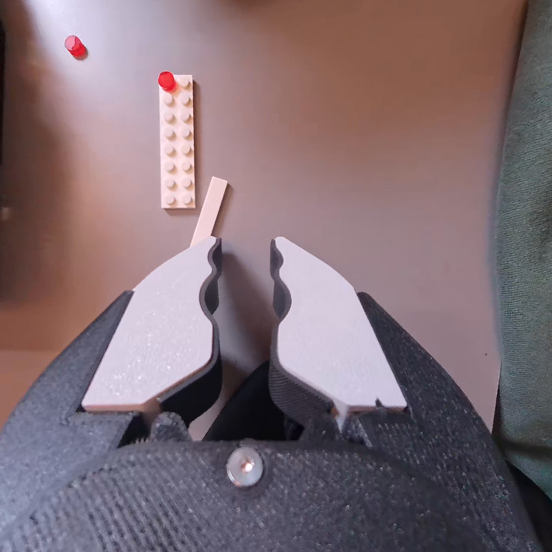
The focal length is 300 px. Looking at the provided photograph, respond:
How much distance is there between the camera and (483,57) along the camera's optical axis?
0.160 m

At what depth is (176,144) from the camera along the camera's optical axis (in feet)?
0.459

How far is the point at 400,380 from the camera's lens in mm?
73

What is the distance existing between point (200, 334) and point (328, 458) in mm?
41

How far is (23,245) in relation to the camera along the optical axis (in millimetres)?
132

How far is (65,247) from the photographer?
5.33 inches

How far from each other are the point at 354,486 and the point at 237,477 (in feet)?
0.064

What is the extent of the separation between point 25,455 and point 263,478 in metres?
0.043

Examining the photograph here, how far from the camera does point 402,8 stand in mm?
153

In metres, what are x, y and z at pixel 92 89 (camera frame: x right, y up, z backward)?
(-0.091, 0.092, -0.134)

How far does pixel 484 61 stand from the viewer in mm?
160

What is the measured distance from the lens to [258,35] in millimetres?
144

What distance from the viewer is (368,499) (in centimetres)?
5.0

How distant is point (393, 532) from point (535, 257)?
0.461 ft

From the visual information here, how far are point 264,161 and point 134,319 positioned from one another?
102mm

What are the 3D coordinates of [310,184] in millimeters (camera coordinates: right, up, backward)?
(16, 47, -151)

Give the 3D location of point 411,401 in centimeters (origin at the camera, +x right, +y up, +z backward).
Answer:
(2.8, -2.6, -6.9)

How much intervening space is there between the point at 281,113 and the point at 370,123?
1.79 inches
